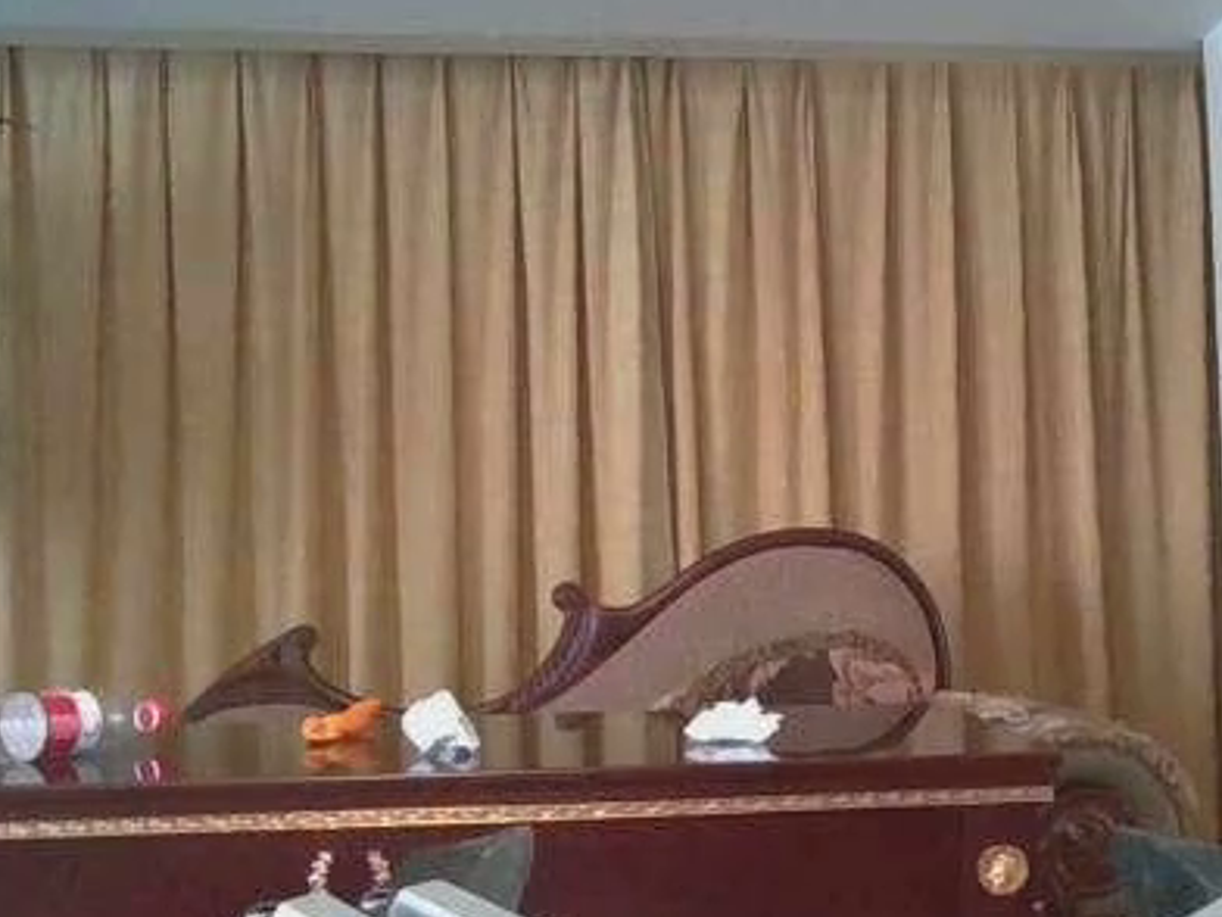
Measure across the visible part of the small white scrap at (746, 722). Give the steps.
True size ≈ 8.5 cm
Edge pixels: (690, 722), (780, 722)
Size in pixels = 780 - 690 = 90 px
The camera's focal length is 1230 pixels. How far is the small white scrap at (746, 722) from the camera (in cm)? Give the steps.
Distance from the camera = focal length * true size / size in pixels = 1230 * 8.5 / 90 = 116.2 cm
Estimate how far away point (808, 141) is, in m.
3.25
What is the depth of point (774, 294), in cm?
322.6
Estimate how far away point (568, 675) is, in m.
2.60
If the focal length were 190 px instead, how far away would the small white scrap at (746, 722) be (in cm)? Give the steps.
Distance from the camera = focal length * true size / size in pixels = 190 * 8.5 / 90 = 17.9 cm
